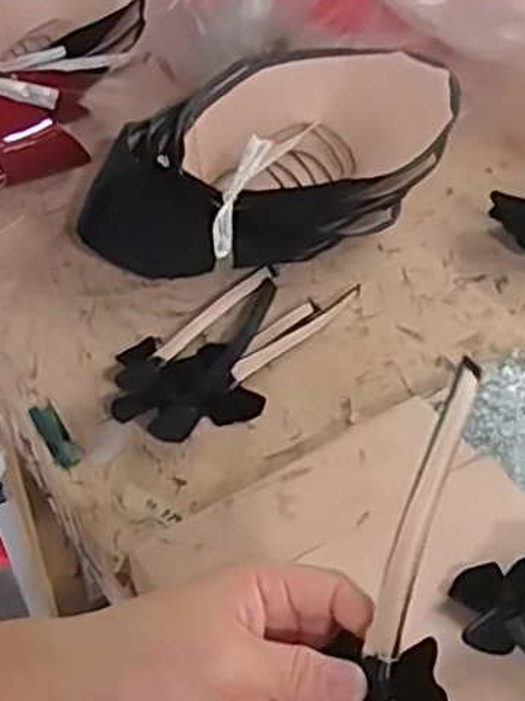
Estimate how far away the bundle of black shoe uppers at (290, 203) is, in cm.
65.2
